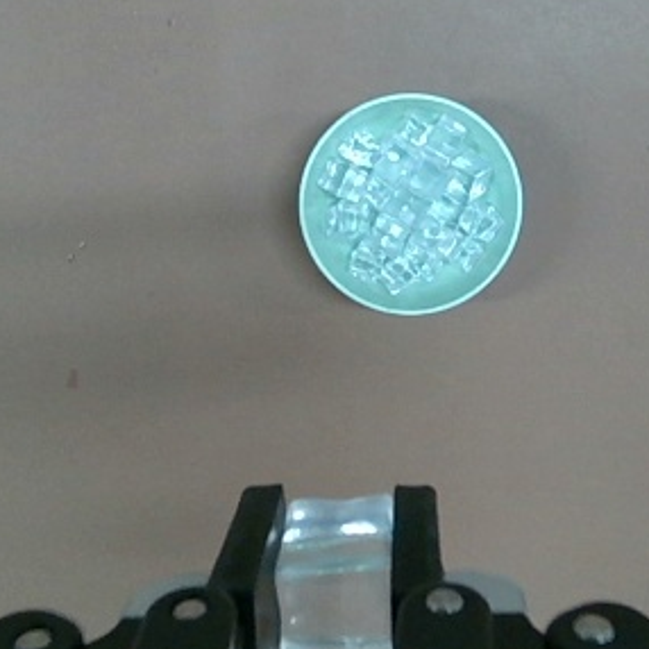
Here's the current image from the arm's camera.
**Question:** Test: the pale green bowl width greater than 2.4 inches?
**Answer:** yes

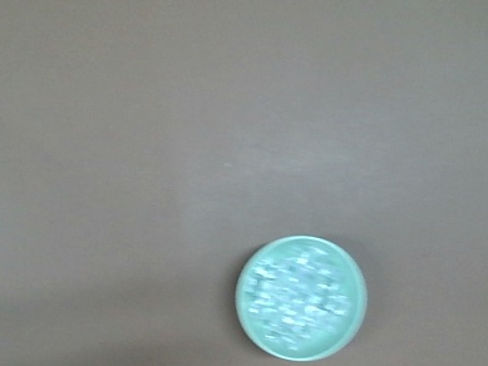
**Question:** Test: the ice width greater than 7 inches?
**Answer:** no

